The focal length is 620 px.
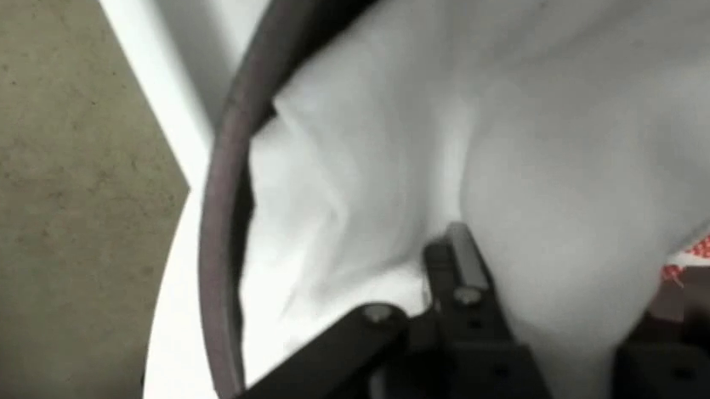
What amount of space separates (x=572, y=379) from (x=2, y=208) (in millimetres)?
1170

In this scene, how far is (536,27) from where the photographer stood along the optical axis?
147mm

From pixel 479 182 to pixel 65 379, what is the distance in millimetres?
1353

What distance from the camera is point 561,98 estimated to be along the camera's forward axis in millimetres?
137

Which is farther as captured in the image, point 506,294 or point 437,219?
point 437,219

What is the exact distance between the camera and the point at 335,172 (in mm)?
149

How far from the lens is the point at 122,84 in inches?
38.45

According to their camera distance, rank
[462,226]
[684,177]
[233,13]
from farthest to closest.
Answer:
[233,13] → [462,226] → [684,177]

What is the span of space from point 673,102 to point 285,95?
0.087m

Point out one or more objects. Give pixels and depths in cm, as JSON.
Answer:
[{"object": "towel", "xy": [571, 98], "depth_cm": 13.6}]

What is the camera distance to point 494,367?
95 millimetres

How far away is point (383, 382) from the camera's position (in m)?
0.111

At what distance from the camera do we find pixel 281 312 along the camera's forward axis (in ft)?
0.540

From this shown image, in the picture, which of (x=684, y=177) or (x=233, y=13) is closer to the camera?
(x=684, y=177)

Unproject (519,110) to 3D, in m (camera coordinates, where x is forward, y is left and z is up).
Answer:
(0.141, -0.038, 0.020)

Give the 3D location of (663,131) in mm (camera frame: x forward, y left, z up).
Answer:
(130, -66, 15)

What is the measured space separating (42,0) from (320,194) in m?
0.917

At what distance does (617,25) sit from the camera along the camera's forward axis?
0.141 m
